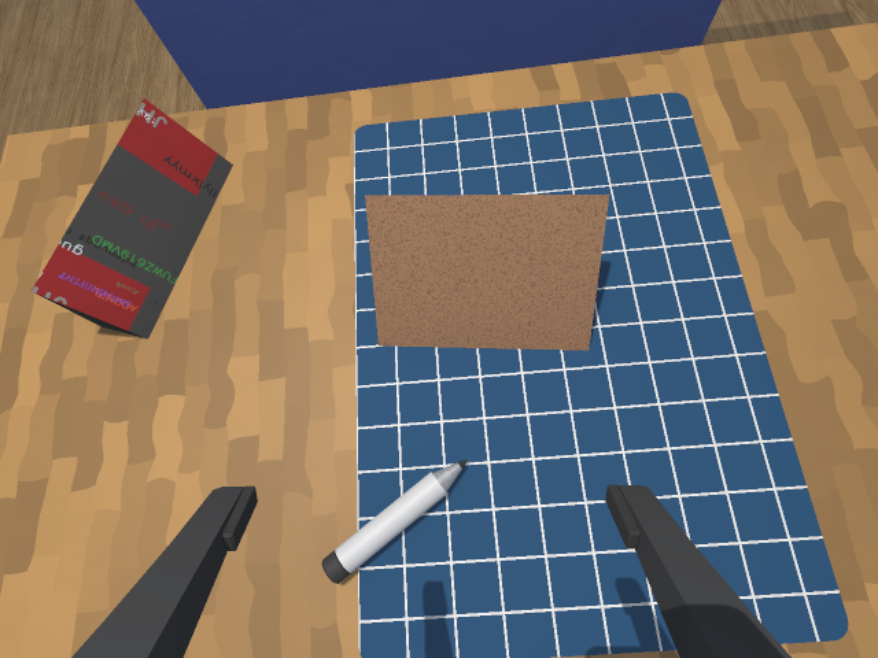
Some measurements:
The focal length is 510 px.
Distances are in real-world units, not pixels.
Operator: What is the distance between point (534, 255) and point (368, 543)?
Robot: 7.1 inches
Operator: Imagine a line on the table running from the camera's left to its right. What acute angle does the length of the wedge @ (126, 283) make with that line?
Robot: 75 degrees
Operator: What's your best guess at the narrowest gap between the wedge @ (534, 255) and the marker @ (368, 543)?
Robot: 2.7 inches
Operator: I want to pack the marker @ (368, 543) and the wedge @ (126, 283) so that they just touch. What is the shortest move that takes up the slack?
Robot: 7.3 inches
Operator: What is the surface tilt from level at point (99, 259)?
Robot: 58 degrees
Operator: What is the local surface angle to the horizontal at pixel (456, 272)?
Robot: 48 degrees
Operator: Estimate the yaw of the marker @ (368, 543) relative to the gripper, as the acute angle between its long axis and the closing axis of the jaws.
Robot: 38 degrees
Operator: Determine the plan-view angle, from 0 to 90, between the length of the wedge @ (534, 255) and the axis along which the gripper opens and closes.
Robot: 3 degrees
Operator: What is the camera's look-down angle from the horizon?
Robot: 69 degrees
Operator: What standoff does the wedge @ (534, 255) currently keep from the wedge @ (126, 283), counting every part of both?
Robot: 5.4 inches
